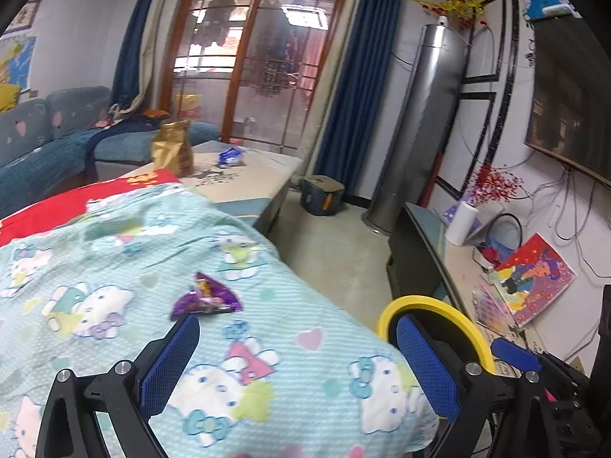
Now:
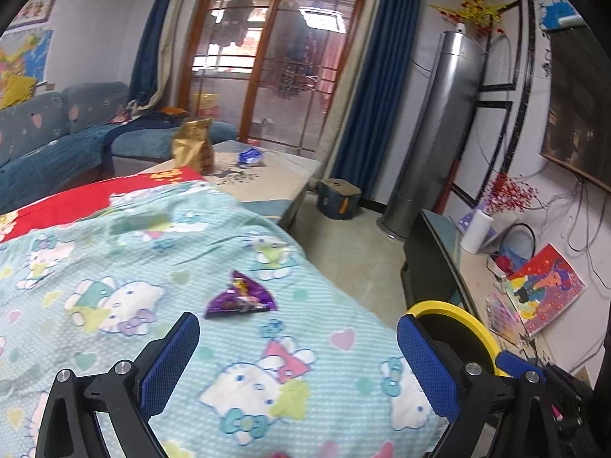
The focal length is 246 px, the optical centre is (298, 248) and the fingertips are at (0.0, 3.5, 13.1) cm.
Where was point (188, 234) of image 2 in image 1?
[157, 237]
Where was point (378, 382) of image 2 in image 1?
[347, 383]
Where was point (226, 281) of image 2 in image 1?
[192, 283]
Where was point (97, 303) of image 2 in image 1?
[71, 308]
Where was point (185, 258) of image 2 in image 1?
[154, 261]
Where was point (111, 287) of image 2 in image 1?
[84, 293]
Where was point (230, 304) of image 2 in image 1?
[193, 306]
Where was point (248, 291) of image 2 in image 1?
[211, 293]
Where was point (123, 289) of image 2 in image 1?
[95, 294]
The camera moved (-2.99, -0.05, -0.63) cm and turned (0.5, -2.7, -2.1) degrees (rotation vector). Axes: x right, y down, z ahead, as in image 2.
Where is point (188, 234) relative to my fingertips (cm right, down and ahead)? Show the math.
Match in image 1: (157, 237)
Lens distortion: too large to triangulate
Depth ≈ 32.2 cm
Right of the camera ≈ -15.6 cm
Down from the camera ≈ -2.0 cm
Offset = (right, down, depth) − fingertips = (-15.6, -2.0, 32.2) − (0.0, 3.5, 13.1) = (-15.6, -5.5, 19.1) cm
Is that point where the fingertips would close? no
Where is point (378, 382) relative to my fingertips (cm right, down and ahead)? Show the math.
Match in image 1: (347, 383)
Lens distortion: too large to triangulate
Depth ≈ 22.2 cm
Right of the camera ≈ 8.5 cm
Down from the camera ≈ 14.2 cm
Offset = (right, down, depth) − fingertips = (8.5, 14.2, 22.2) − (0.0, 3.5, 13.1) = (8.5, 10.7, 9.1) cm
Is that point where the fingertips would close? no
